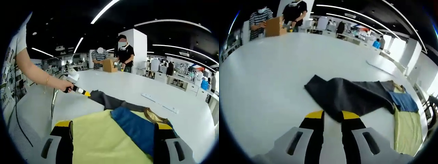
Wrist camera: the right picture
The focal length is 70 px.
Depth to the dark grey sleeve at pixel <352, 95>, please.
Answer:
162mm.
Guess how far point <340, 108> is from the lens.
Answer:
128mm.
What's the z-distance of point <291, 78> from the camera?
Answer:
172mm.
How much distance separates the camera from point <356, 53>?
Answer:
468mm.
